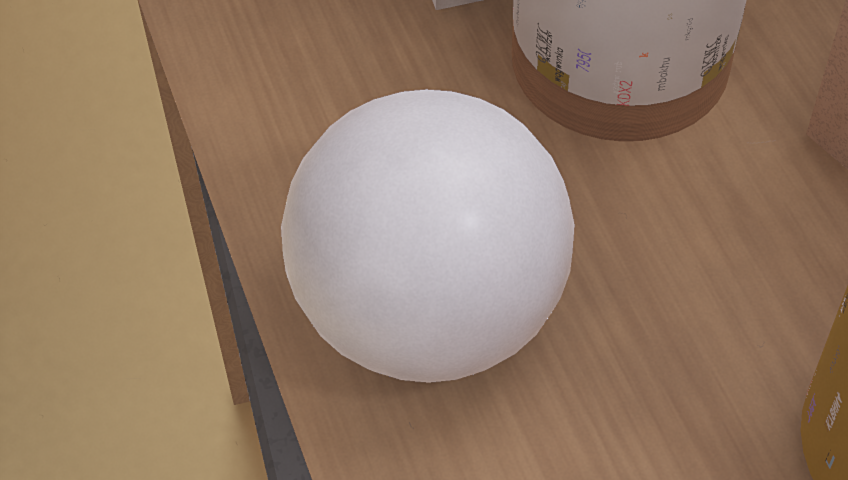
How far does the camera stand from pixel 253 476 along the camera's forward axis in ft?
4.174

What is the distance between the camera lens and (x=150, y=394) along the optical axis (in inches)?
51.89

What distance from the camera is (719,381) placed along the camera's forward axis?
370mm

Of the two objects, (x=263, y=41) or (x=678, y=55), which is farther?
(x=263, y=41)

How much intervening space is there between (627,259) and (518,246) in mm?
70

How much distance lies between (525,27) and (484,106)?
0.066 m

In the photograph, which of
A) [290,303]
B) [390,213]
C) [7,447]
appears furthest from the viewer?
[7,447]

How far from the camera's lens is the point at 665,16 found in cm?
37.3

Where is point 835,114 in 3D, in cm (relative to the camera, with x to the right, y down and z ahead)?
(10.6, -3.2, 39.8)

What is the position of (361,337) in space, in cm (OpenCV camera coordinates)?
(-1.3, 2.1, 33.4)

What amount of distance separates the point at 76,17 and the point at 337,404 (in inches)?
50.21

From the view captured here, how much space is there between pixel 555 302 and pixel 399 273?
4.3cm

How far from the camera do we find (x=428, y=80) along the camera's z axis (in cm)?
42.6

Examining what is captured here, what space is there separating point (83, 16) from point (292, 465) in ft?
4.209

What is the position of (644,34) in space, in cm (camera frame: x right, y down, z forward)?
(5.4, -5.0, 37.8)

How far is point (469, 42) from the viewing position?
0.433 metres

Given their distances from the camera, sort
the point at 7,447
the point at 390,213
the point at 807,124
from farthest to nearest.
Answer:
the point at 7,447
the point at 807,124
the point at 390,213

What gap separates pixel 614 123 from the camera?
0.407 m

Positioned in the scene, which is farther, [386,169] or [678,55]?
[678,55]

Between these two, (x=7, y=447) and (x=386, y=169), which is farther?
(x=7, y=447)

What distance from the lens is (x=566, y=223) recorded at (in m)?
0.342

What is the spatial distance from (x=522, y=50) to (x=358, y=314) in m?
0.112

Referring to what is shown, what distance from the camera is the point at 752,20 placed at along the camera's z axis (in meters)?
0.437
